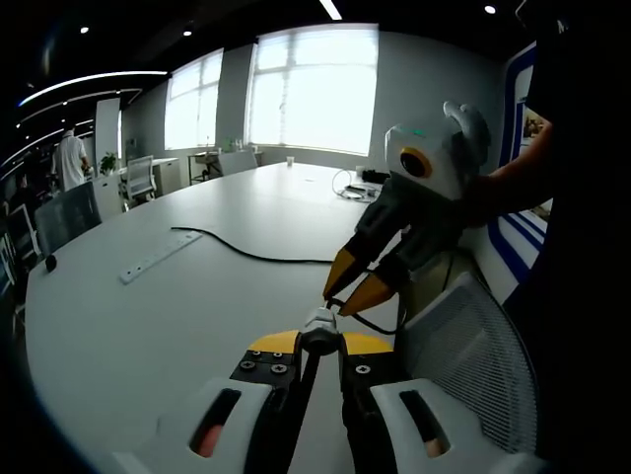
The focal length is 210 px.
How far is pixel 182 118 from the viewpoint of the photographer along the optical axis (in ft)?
9.685

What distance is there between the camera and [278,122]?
2.500 m

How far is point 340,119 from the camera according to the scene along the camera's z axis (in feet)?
7.338

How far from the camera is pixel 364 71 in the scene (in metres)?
1.853

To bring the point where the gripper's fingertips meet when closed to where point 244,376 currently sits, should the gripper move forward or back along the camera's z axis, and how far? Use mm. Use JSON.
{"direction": "back", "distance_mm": 51}

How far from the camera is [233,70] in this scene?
88.90 inches

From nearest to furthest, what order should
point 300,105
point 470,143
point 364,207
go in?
1. point 470,143
2. point 364,207
3. point 300,105

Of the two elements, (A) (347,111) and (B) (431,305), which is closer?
(B) (431,305)

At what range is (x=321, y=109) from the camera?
2.244m

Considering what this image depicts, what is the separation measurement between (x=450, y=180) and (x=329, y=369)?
28.1 cm

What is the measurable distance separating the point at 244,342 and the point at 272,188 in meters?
0.947

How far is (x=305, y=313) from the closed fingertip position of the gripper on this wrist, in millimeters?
258

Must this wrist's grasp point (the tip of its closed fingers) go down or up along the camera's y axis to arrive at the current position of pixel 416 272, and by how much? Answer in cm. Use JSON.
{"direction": "up", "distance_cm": 3.3}

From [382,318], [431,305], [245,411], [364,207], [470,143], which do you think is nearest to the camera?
[245,411]

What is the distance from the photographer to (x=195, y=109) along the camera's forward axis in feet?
9.145

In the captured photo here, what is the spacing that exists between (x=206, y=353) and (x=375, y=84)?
106.42 inches

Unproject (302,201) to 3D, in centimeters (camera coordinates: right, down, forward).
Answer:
(-7.5, -16.8, 91.6)

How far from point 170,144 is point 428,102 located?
4.708 m

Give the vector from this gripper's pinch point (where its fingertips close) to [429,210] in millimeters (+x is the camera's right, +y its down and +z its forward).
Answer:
(91, -83, 46)

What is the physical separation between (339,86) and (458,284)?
2.632 meters

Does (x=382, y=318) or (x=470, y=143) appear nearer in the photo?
(x=470, y=143)

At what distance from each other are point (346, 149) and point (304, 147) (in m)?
0.544

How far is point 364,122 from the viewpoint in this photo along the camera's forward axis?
7.068 feet

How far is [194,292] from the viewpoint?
36.4 centimetres

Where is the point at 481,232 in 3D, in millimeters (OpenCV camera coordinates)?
(1955, -87, 1960)

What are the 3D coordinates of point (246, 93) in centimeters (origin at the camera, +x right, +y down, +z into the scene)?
(-105.2, -213.4, 237.5)

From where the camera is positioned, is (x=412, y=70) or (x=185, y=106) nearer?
(x=412, y=70)
